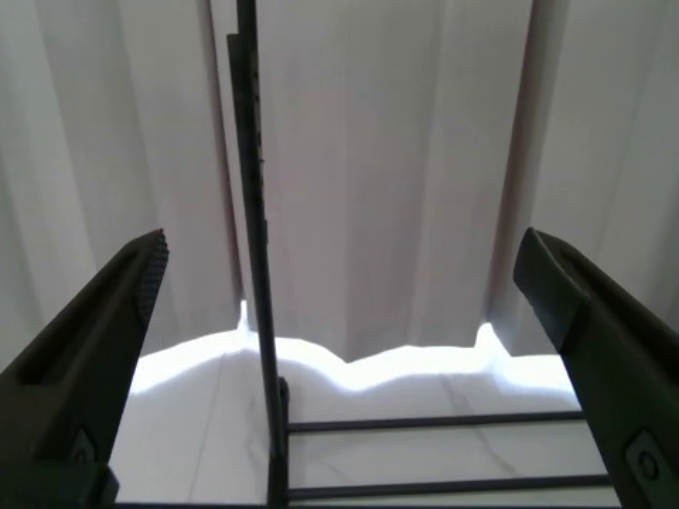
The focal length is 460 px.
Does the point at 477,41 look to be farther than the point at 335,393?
No

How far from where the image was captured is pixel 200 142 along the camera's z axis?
2.896ft

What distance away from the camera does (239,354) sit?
3.619 ft

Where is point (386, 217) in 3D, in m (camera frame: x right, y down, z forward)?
(0.094, -0.076, 0.950)

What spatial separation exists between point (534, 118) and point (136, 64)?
739 mm

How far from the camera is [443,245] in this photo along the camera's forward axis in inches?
39.62

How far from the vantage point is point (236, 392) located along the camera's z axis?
3.301ft

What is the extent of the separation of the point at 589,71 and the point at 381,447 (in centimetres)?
79.5

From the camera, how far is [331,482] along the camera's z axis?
0.849m

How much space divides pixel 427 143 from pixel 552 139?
0.238 meters

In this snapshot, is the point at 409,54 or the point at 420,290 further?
the point at 420,290

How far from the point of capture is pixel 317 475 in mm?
859

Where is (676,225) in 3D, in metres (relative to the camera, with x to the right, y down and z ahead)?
(0.667, -0.057, 0.962)

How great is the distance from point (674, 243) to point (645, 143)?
229 mm

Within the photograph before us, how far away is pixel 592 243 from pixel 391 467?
2.035 feet

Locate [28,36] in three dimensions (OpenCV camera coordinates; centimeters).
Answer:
(-51.5, -36.3, 72.3)

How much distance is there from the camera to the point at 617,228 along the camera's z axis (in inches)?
38.56

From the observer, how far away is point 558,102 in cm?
87.4

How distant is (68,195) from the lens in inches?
33.80

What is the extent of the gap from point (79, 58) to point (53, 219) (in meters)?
0.316

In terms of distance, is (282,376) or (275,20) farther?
(282,376)
